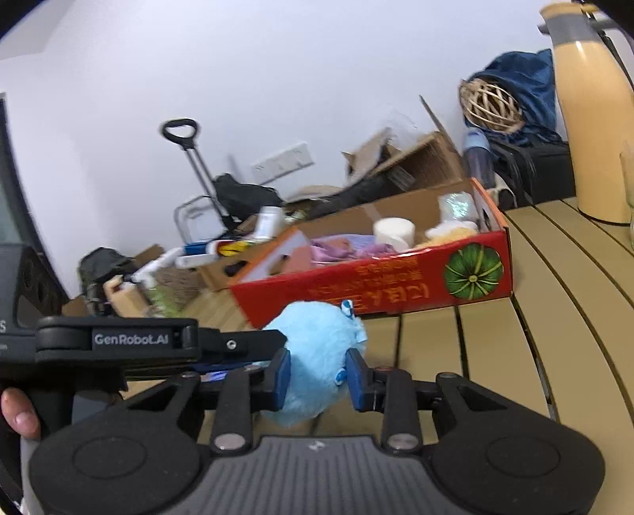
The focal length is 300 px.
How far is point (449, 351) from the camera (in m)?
0.222
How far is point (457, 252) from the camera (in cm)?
23.5
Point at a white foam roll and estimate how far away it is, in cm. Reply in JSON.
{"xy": [392, 231], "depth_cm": 40.7}
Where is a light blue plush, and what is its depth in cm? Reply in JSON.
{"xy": [320, 331], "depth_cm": 15.0}
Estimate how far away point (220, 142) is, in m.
1.066
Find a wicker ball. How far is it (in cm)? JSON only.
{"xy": [489, 106], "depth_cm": 61.3}
